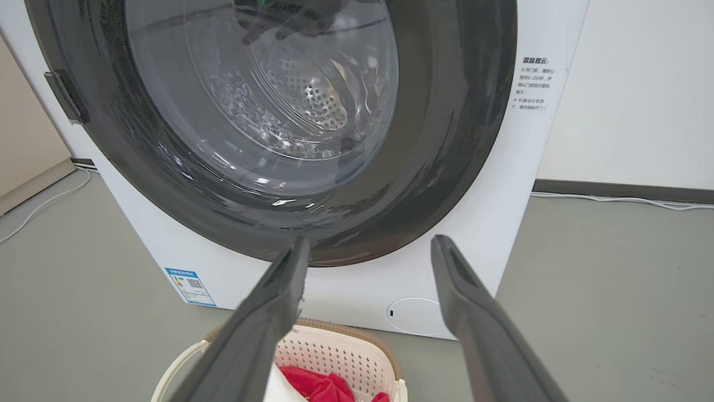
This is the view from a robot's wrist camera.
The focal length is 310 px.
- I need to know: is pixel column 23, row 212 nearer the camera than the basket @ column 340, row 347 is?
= No.
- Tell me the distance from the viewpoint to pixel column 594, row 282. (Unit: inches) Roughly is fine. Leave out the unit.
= 26
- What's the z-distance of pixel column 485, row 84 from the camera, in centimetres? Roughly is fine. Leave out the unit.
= 27
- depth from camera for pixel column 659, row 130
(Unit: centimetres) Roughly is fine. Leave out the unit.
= 79
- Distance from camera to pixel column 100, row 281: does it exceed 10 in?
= Yes.
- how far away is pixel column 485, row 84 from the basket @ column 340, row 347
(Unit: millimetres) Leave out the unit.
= 390
